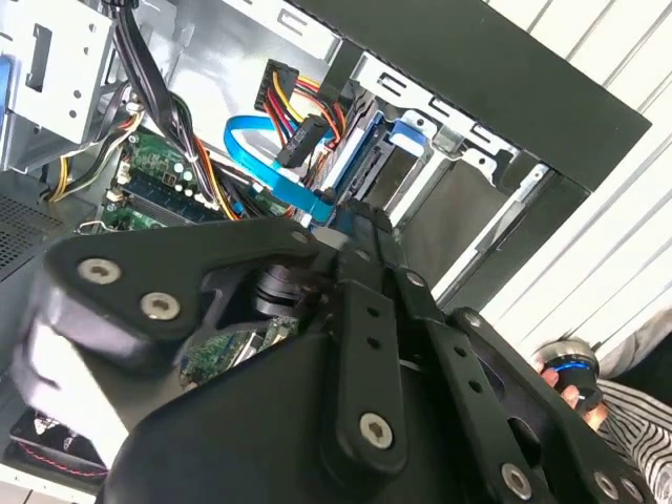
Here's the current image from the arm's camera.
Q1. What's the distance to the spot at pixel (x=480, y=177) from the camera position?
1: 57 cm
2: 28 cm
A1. 2: 28 cm

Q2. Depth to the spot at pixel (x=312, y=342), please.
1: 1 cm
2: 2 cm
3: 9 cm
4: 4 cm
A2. 3: 9 cm

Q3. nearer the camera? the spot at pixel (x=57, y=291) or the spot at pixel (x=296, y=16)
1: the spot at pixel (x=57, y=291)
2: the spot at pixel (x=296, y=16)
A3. 1: the spot at pixel (x=57, y=291)

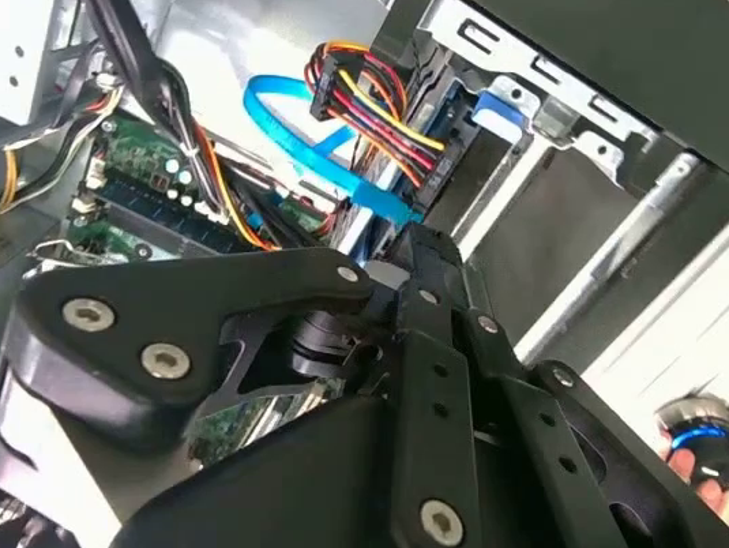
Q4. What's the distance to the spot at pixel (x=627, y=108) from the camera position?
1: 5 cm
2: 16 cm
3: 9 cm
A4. 2: 16 cm

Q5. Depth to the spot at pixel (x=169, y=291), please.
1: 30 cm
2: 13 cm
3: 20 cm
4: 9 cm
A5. 4: 9 cm

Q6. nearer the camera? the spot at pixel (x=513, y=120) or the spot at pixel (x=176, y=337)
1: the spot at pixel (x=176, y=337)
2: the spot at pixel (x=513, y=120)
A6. 1: the spot at pixel (x=176, y=337)

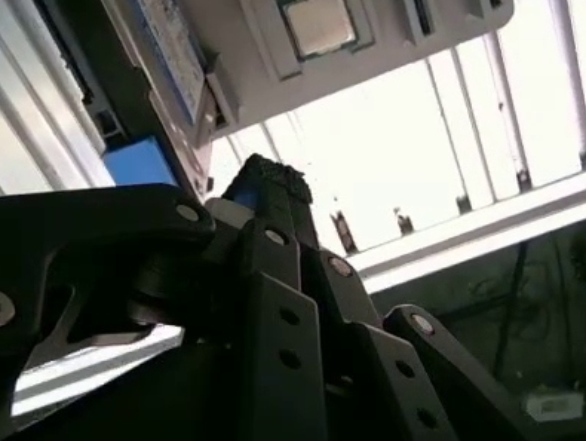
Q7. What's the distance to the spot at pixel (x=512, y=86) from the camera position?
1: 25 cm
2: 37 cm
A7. 2: 37 cm

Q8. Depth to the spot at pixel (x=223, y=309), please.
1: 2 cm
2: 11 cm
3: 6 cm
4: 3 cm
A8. 2: 11 cm

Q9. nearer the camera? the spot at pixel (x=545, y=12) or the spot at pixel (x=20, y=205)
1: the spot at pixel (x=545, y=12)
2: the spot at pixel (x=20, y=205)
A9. 2: the spot at pixel (x=20, y=205)

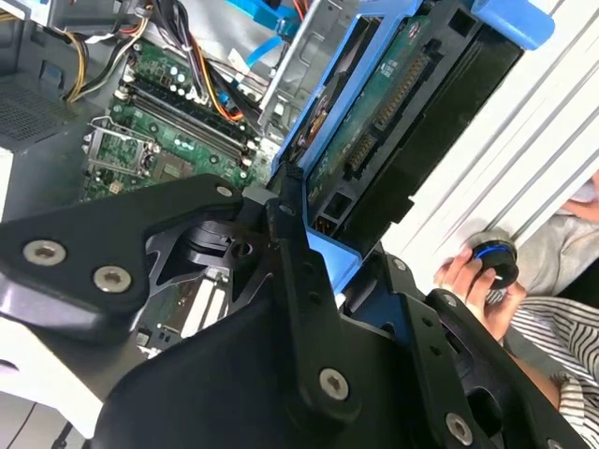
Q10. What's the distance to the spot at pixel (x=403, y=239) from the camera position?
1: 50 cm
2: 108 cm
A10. 1: 50 cm

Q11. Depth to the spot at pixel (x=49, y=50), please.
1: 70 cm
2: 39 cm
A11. 2: 39 cm

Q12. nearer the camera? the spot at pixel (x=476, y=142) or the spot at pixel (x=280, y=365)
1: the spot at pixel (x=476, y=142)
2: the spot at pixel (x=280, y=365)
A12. 2: the spot at pixel (x=280, y=365)

